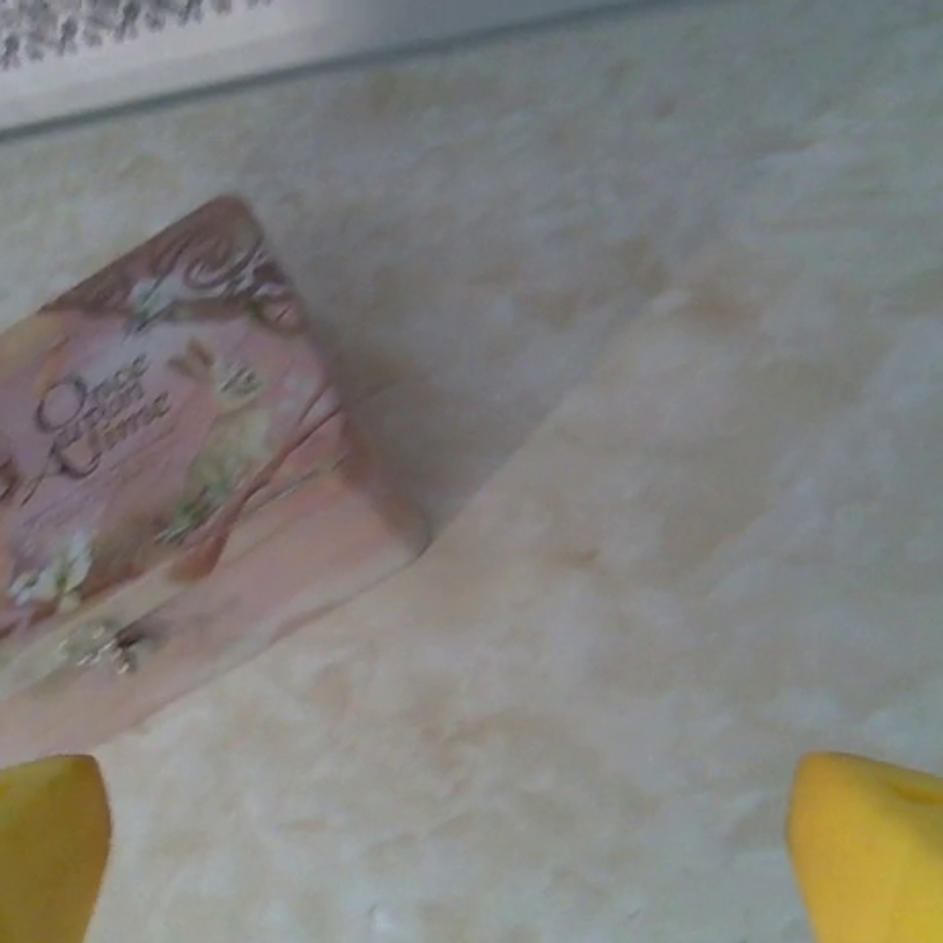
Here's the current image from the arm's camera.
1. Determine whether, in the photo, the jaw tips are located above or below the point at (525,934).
above
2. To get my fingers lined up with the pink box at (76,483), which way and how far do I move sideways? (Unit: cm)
14.5 cm left
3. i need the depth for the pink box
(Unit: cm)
31.7 cm
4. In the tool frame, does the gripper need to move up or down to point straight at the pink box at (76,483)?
down
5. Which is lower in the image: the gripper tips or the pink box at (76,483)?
the gripper tips
